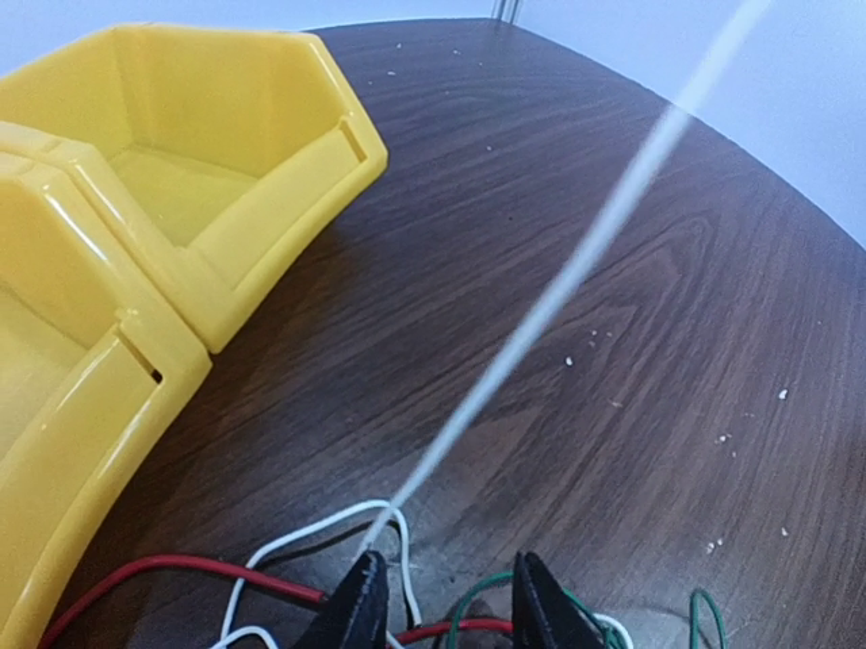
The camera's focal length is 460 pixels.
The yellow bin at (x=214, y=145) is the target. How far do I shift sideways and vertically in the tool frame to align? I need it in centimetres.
12.1 to the left, then 9.5 up

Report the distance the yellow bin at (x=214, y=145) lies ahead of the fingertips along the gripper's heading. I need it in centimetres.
15.9

